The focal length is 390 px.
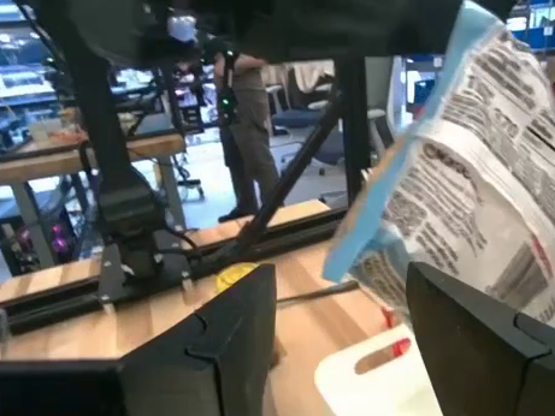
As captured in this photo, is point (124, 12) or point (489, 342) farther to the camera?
point (124, 12)

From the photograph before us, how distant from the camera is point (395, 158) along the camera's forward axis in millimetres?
127

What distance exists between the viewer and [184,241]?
649 mm

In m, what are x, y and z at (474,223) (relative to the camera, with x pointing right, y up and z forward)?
(0.065, -0.005, 0.123)

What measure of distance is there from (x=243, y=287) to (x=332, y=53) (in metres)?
0.099

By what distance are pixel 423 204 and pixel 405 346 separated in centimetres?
24.8

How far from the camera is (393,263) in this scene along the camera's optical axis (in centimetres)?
12.1

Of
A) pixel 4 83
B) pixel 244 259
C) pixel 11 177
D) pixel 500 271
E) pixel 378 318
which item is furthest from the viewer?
pixel 4 83

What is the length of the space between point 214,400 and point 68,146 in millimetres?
1941

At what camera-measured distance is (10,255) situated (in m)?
2.177

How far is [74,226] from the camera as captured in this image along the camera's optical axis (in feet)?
8.186

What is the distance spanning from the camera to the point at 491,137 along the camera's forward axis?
0.128m

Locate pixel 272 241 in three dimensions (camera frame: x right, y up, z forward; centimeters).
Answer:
(-0.6, -5.6, 66.0)

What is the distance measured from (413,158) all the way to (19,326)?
1.946 feet

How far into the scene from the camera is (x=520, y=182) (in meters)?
0.128

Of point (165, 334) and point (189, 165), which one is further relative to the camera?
point (189, 165)

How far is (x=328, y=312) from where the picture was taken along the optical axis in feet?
1.587

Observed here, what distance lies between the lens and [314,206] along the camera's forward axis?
80.4 cm

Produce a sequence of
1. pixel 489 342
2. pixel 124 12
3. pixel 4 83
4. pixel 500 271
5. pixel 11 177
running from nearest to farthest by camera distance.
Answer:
pixel 489 342
pixel 124 12
pixel 500 271
pixel 11 177
pixel 4 83

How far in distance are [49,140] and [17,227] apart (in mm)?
623

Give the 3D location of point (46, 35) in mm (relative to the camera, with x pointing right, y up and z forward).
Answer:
(-241, 181, 428)

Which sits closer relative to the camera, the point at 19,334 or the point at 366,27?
the point at 366,27

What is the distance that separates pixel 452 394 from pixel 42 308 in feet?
2.045
